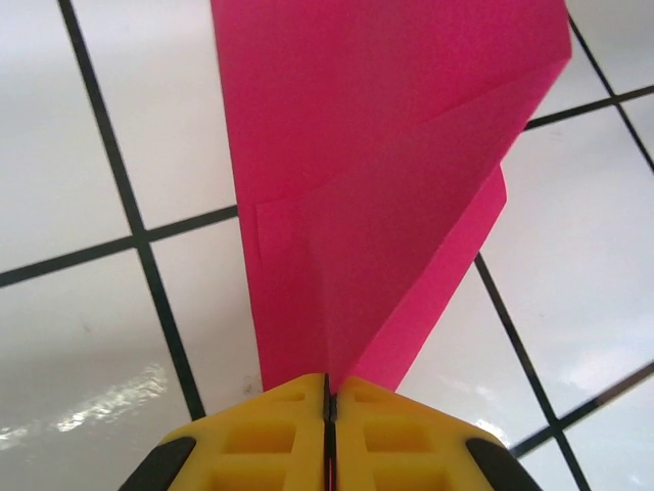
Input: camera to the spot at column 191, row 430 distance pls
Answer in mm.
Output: approx. 68mm
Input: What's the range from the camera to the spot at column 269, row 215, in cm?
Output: approx. 12cm
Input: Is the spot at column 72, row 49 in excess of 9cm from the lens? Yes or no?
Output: yes
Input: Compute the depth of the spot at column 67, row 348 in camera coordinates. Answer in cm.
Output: approx. 10cm
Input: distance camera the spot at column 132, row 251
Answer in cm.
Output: approx. 11cm
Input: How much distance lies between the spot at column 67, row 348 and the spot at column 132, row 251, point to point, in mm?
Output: approx. 30mm
